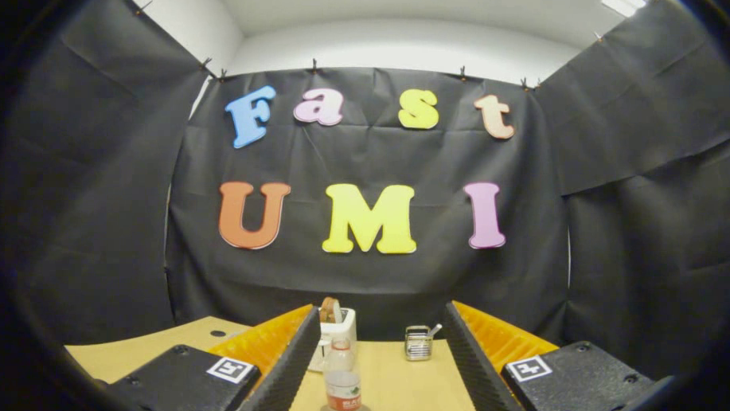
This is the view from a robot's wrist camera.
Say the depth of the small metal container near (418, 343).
~627mm
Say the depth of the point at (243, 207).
~1018mm
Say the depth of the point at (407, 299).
~859mm
